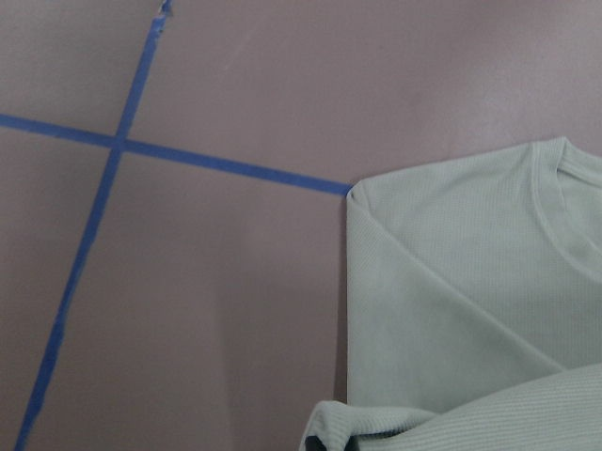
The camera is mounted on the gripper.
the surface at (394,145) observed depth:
34.7 cm
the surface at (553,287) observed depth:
32.3 cm
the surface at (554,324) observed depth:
31.8 cm
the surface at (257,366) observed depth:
30.8 cm
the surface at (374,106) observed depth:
35.3 cm
